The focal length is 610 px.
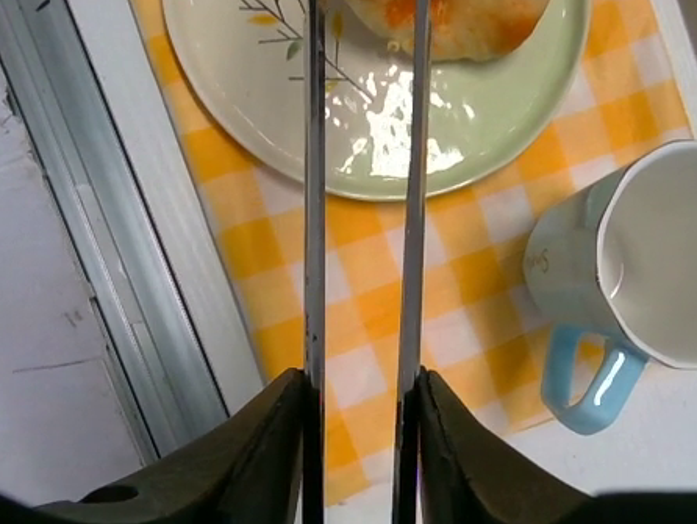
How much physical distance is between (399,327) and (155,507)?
241 millimetres

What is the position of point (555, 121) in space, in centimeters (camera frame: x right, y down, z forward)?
(10.9, -7.3, 32.0)

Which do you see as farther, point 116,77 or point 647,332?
point 116,77

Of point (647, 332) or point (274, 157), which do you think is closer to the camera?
point (647, 332)

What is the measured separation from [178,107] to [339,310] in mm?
127

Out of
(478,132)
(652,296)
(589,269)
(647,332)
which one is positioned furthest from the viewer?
(478,132)

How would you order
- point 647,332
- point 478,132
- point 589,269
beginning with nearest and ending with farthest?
point 589,269
point 647,332
point 478,132

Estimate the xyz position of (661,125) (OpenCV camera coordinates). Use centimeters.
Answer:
(16.5, -7.2, 31.8)

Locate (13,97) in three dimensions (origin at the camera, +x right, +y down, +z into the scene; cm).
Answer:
(-16.4, -8.0, 31.7)

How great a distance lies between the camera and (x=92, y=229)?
0.314 metres

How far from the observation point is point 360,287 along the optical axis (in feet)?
1.012

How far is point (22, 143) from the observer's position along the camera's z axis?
31.2 centimetres

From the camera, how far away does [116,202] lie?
1.034 feet

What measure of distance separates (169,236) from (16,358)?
0.311ft

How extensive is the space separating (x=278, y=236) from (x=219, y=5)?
11.6 cm

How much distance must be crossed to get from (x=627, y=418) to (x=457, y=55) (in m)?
0.211

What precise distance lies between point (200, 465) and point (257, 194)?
0.232 meters

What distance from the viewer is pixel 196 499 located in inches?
2.81

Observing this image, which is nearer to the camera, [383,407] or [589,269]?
[589,269]

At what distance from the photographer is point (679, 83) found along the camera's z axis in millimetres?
330

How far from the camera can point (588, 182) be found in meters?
0.321

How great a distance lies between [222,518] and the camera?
69 millimetres

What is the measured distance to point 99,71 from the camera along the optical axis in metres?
0.319
